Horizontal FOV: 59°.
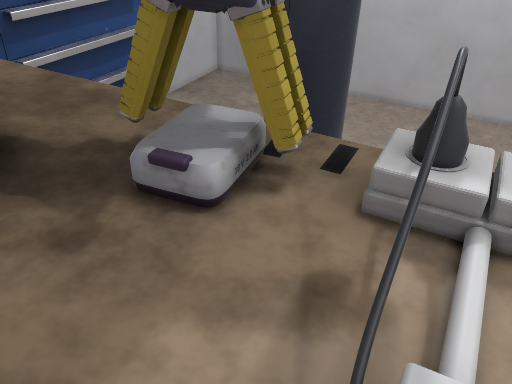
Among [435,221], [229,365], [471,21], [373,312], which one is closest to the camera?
[373,312]

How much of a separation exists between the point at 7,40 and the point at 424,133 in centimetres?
141.8

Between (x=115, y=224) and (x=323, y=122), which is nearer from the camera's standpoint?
(x=115, y=224)

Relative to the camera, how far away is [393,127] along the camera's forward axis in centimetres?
258.6

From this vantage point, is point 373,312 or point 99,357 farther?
point 99,357

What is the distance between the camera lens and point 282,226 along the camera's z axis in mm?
319

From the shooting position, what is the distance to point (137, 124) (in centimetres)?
45.5

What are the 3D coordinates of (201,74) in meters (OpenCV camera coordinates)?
(-0.391, -0.842, 3.227)

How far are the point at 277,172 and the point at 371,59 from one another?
2684mm

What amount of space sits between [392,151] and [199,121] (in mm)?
158

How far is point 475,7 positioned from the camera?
2.45 meters

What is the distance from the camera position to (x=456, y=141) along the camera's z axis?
0.30 m

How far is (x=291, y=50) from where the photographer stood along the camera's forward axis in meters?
0.34

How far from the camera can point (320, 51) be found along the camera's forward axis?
2.315ft

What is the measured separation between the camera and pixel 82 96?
514 millimetres

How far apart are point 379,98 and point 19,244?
113.40 inches

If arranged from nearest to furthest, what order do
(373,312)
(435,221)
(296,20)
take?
1. (373,312)
2. (435,221)
3. (296,20)

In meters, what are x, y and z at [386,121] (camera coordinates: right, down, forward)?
(0.770, -0.416, 2.655)

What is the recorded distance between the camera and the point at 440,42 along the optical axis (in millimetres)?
2610

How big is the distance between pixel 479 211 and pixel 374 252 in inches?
2.87

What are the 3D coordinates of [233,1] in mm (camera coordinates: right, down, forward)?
(-15, -126, 299)

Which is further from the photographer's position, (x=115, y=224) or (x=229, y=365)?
(x=115, y=224)

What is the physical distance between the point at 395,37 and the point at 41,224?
2763mm
